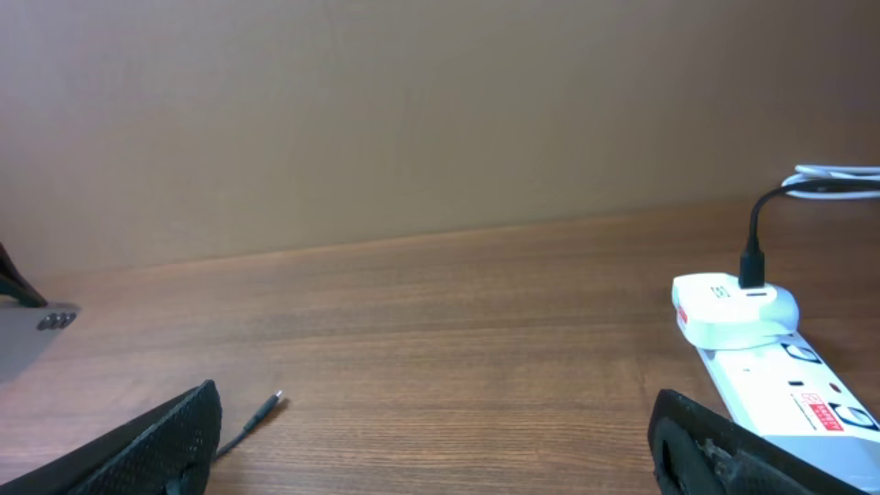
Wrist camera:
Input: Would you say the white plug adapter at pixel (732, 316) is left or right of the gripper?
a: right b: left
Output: a: right
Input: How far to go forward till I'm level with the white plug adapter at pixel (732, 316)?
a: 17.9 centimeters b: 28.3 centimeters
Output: a: 17.9 centimeters
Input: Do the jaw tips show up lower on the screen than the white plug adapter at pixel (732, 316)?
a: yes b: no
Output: a: yes
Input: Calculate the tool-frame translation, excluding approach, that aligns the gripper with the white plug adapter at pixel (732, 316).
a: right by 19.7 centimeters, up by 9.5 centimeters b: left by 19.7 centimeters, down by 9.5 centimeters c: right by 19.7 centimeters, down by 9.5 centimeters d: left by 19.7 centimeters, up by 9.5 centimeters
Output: c: right by 19.7 centimeters, down by 9.5 centimeters
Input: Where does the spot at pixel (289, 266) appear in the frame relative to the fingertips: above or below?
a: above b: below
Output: a: above
